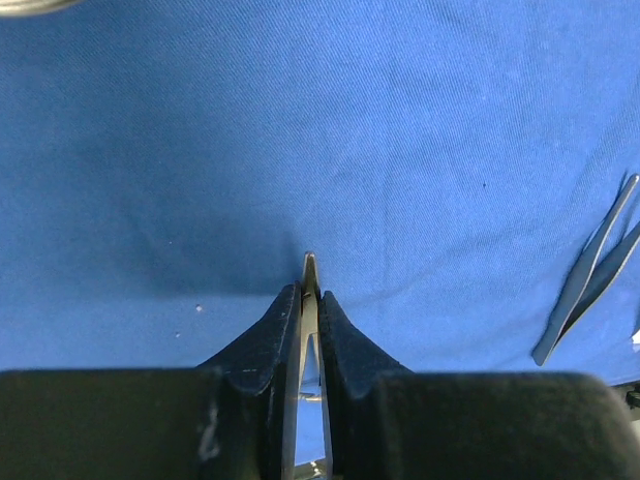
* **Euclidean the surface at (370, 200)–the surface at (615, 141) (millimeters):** 93
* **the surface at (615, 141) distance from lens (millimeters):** 147
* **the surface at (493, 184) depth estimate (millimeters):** 148
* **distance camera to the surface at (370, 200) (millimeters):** 140
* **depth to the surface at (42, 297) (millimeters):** 136
